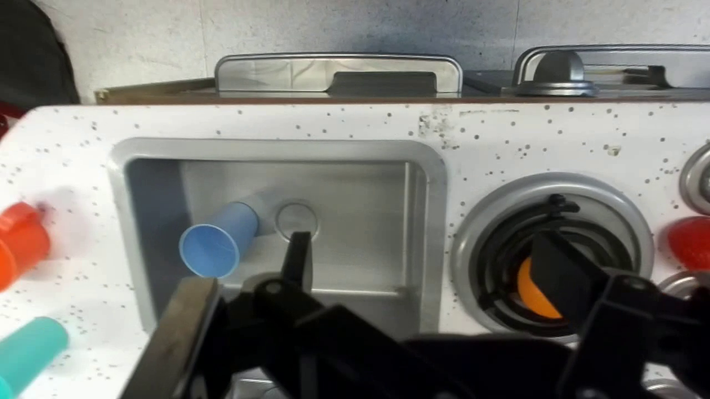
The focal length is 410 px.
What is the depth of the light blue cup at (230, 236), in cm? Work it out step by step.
Actual size ≈ 7.0 cm
Edges: (186, 265), (257, 220)
Apparent size = √((257 − 186)² + (265 − 220)²) = 84 px
Depth = focal length × actual size ÷ apparent size = 410 × 7.0 ÷ 84 = 34.2 cm
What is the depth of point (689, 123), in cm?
24.8
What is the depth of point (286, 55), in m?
0.373
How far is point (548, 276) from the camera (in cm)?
14.8
